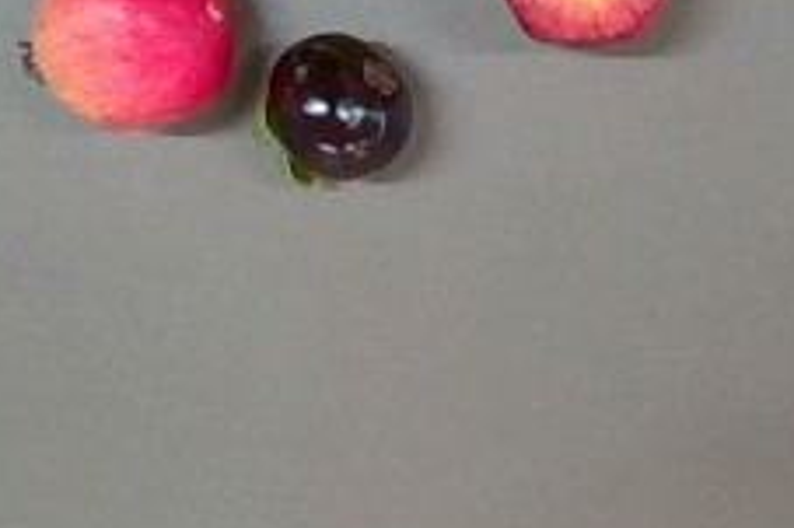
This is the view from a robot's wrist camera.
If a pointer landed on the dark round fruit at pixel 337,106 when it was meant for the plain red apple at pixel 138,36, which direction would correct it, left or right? left
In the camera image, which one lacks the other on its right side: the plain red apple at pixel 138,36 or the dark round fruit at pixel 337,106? the dark round fruit
